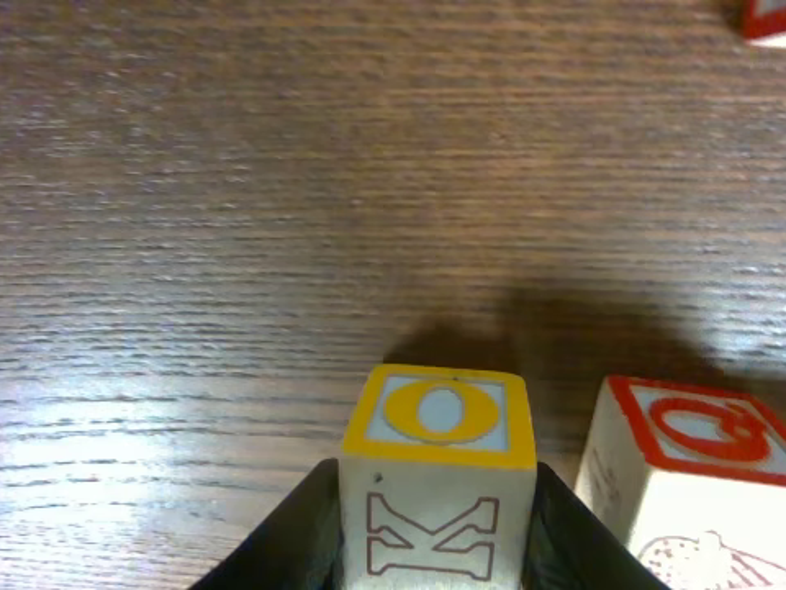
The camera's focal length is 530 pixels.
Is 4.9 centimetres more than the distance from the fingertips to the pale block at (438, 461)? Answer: yes
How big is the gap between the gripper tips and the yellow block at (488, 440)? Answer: 0.020 metres
